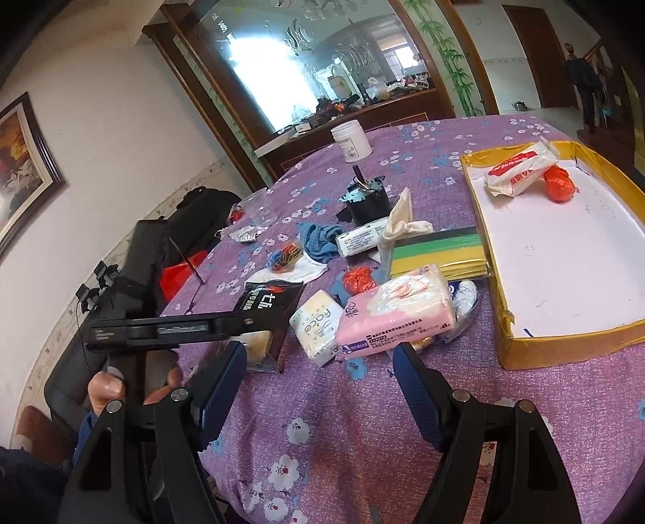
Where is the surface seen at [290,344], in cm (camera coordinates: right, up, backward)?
(-2.8, -6.7, -24.5)

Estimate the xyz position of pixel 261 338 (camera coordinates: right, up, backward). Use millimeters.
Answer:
(-53, -57, -226)

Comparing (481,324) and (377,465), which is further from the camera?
(481,324)

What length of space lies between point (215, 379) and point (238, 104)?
186.9 centimetres

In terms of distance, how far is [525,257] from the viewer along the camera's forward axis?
0.171m

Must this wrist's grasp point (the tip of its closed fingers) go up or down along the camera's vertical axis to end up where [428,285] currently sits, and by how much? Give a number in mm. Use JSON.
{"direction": "up", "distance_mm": 32}

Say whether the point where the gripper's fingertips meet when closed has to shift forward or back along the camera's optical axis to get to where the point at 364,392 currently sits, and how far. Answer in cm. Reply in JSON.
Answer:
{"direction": "forward", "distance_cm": 4.2}

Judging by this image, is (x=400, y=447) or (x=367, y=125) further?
(x=367, y=125)

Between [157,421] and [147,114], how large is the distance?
6.872 feet

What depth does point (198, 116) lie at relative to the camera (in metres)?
1.561

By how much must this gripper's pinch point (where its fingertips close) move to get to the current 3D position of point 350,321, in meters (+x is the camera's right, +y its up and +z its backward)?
(0.020, 0.008, -0.033)

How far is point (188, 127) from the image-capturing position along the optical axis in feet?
4.967

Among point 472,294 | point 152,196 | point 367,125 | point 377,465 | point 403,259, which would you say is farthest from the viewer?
point 152,196

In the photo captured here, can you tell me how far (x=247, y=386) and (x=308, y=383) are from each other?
7.2 cm

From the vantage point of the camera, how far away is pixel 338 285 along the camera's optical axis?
0.240m

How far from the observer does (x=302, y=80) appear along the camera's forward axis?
1.235 meters

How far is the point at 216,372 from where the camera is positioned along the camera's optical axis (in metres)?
0.088

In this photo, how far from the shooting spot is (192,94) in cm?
128.6

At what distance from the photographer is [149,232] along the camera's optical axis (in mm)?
164

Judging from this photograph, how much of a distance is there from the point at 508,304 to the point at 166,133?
209.3cm

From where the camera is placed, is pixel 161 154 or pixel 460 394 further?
pixel 161 154

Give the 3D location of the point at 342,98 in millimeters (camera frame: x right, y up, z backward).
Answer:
(145, 1104, -1220)

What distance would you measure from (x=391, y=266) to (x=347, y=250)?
7.0cm

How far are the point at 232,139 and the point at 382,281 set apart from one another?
1897 millimetres

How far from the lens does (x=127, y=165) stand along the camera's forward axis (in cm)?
115.9

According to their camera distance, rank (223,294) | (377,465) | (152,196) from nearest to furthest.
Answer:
1. (377,465)
2. (223,294)
3. (152,196)

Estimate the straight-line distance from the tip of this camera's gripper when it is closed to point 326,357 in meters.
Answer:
0.078
